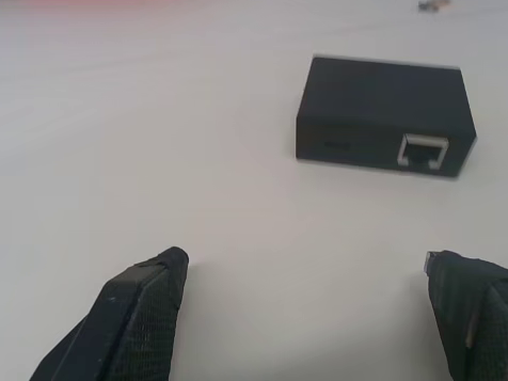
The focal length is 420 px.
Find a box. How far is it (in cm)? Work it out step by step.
Location: (369, 114)
Endpoints: (301, 104), (473, 125)
Size in the image = sqrt((473 - 301)^2 + (125 - 104)^2) = 173 px
True size: about 5.5 cm
Depth = focal length * true size / size in the image = 420 * 5.5 / 173 = 13.4 cm
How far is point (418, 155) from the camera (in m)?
0.14
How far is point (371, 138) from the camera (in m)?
0.14
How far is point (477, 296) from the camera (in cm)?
7.4
